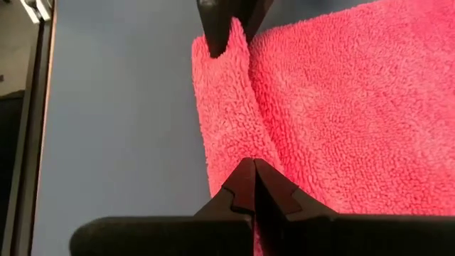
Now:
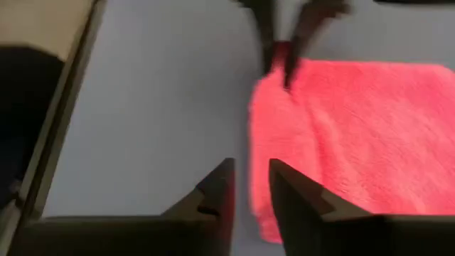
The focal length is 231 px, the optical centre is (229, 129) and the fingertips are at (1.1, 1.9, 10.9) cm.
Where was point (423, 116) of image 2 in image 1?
[440, 51]
